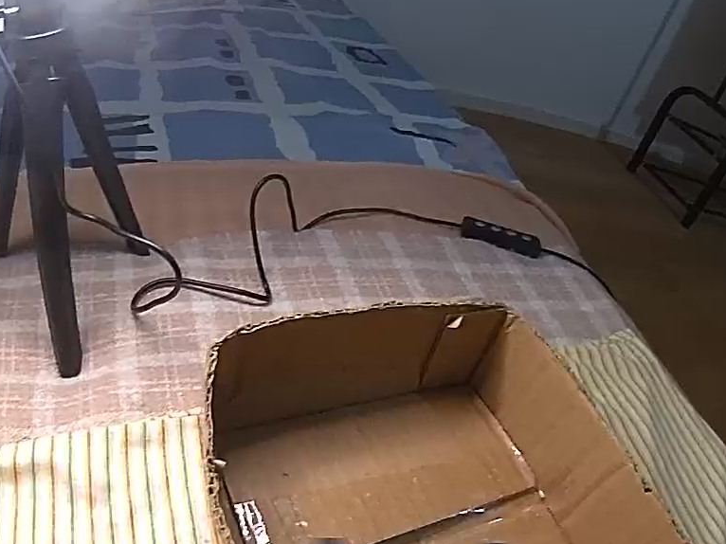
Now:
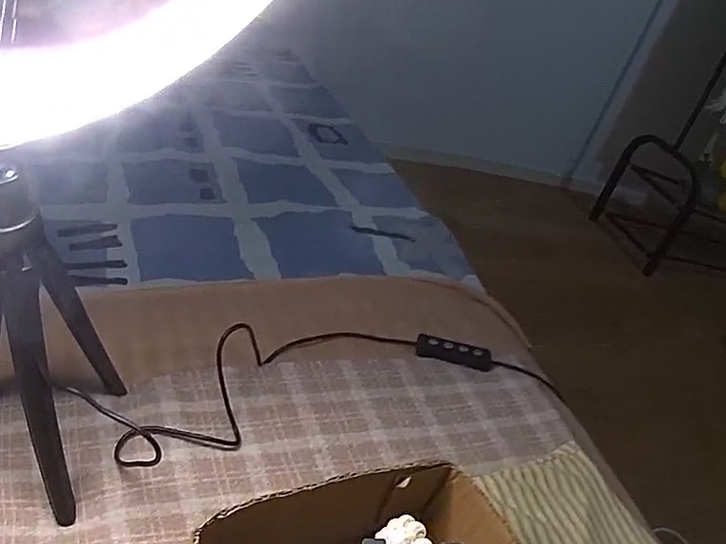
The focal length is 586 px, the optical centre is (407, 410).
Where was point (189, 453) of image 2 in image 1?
[213, 306]
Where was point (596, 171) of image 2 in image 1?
[634, 124]
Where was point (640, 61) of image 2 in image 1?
[679, 15]
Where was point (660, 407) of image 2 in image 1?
[700, 351]
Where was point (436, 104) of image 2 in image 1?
[473, 49]
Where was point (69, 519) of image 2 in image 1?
[74, 370]
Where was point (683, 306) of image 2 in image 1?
[722, 259]
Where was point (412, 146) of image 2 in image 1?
[449, 90]
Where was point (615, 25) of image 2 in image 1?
out of view
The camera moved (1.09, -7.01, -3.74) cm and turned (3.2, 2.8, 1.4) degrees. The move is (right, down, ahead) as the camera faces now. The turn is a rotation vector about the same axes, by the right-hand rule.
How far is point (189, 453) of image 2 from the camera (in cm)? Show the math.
Match in image 1: (213, 306)
Lens distortion: too large to triangulate
Depth ≈ 37.0 cm
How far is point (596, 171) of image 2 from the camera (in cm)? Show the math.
Match in image 1: (634, 124)
Lens distortion: too large to triangulate
Depth ≈ 202.1 cm
